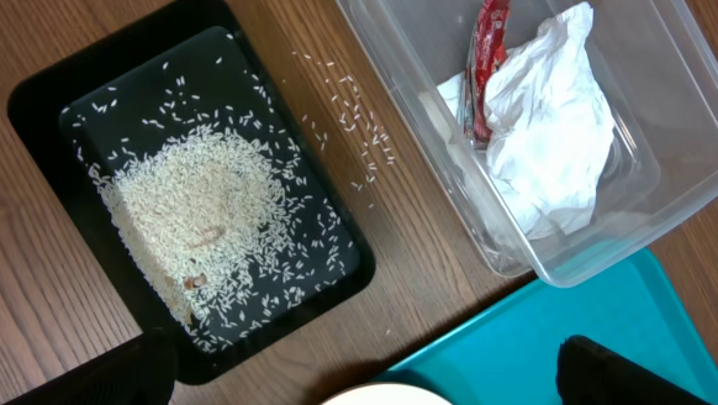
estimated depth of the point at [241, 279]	13.9 in
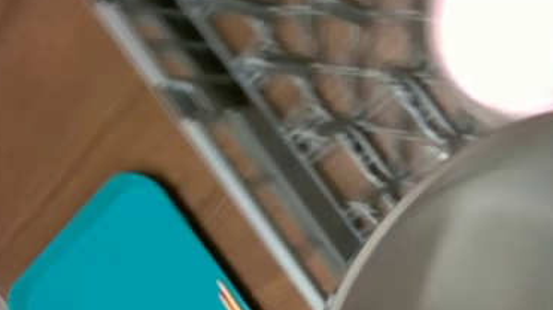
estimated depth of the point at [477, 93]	9.3 in
